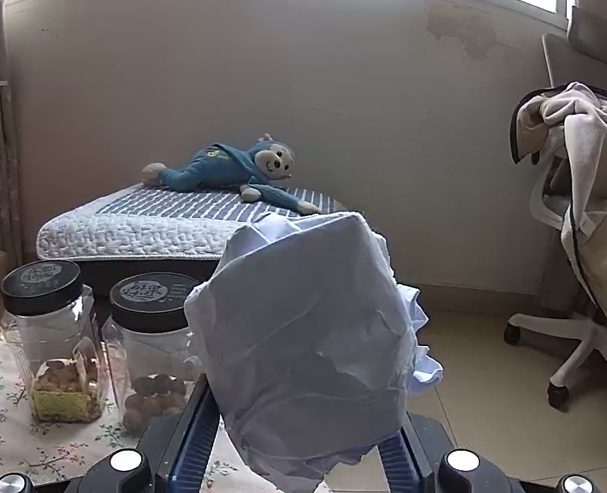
Question: What is the depth value of pixel [157, 13] in mm? Tell me briefly.
Answer: It's about 1038 mm away.

Question: Tell me how far it is between pixel [589, 233] and pixel [446, 55]. Use mm. Tell me briefly.
Answer: Approximately 691 mm.

Question: How much farther off is pixel [552, 362] than pixel [589, 233] in mm? Tell me briefly.
Answer: Just about 333 mm.

